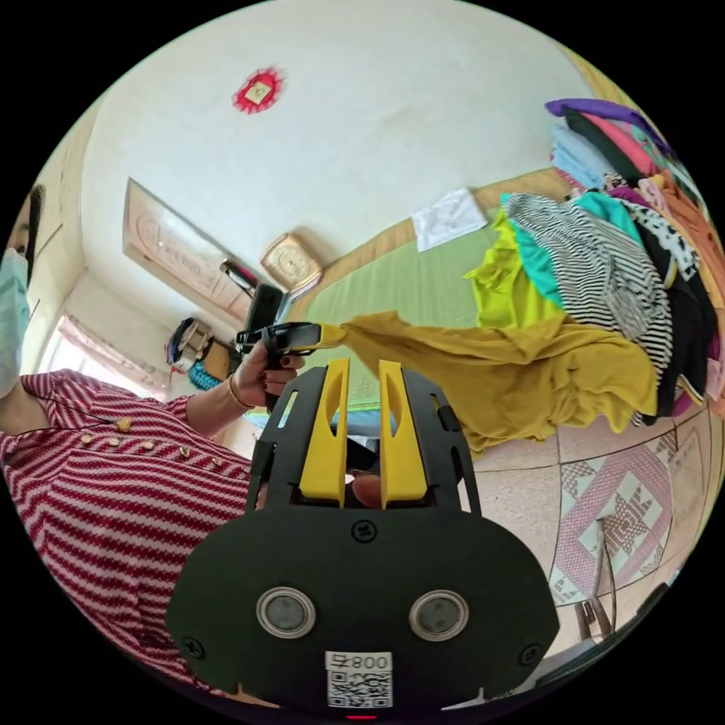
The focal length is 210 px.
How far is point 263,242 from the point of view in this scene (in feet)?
4.23

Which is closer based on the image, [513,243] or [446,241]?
[513,243]

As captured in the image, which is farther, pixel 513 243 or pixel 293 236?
pixel 293 236

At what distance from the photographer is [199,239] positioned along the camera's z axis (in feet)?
4.13

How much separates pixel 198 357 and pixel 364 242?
2.43m

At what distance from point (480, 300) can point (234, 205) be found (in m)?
1.60

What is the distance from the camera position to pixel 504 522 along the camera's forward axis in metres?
0.63

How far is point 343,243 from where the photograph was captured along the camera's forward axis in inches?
49.66

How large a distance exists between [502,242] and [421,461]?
0.81 metres

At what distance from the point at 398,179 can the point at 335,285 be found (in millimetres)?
706

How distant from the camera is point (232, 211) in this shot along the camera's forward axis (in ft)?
3.45

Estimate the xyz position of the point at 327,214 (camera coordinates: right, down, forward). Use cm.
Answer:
(-23.2, -93.9, 108.2)

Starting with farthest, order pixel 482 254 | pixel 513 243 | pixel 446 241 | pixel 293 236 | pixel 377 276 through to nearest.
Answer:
pixel 293 236 > pixel 377 276 > pixel 446 241 > pixel 482 254 > pixel 513 243

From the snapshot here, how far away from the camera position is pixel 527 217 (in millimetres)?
469

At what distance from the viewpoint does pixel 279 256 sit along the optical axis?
1.32 metres

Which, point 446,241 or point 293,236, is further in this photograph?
point 293,236

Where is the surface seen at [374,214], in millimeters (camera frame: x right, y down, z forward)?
(56, -902, 1057)

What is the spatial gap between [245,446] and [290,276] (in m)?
2.17

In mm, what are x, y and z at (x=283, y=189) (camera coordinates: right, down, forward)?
(-489, -1067, 939)

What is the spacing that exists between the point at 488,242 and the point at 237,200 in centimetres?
149.9

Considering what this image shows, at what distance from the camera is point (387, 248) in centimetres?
101.8

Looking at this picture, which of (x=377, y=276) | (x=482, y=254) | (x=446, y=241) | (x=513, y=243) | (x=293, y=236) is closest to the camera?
(x=513, y=243)

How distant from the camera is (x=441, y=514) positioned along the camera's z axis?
0.156ft
